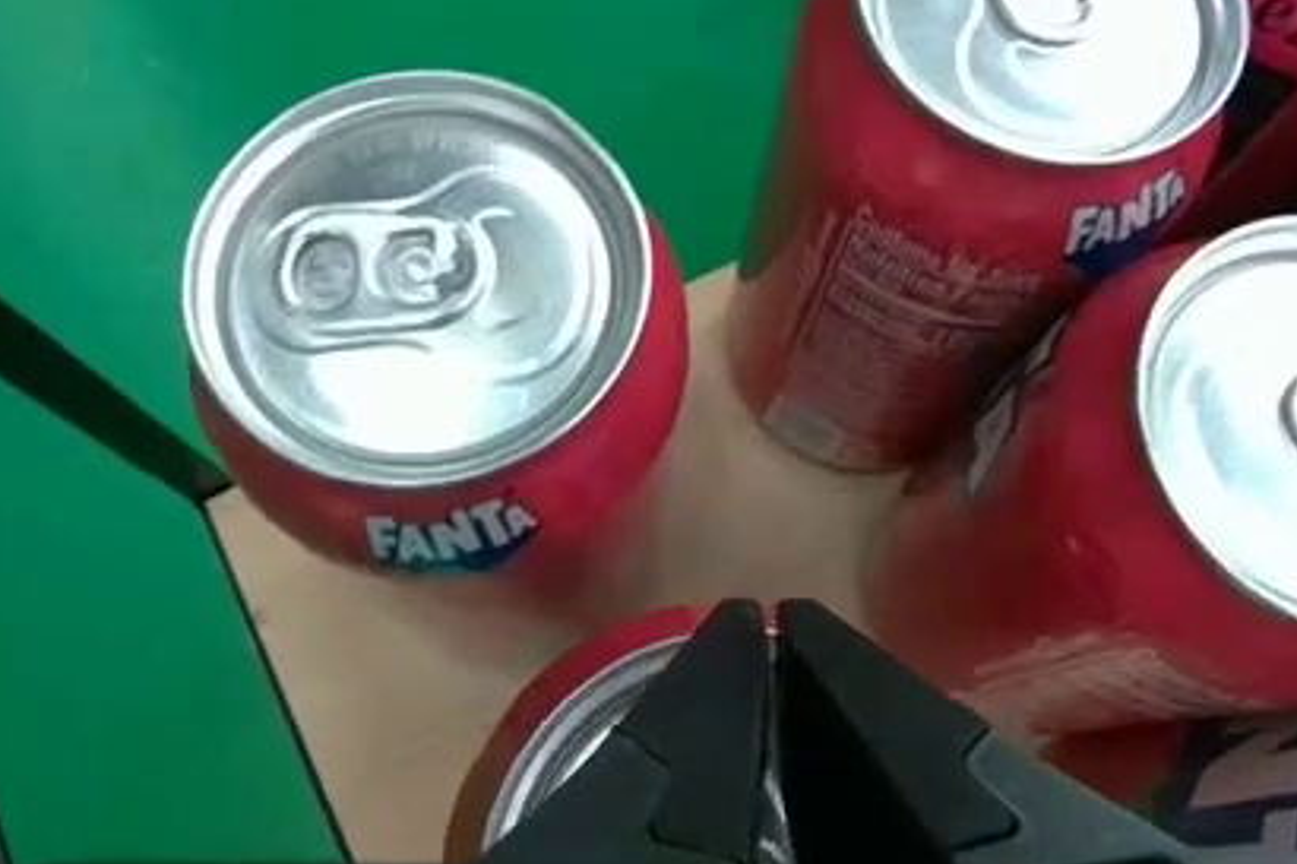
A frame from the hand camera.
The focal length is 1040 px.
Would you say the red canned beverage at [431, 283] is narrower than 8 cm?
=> yes
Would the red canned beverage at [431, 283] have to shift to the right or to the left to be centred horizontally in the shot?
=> right
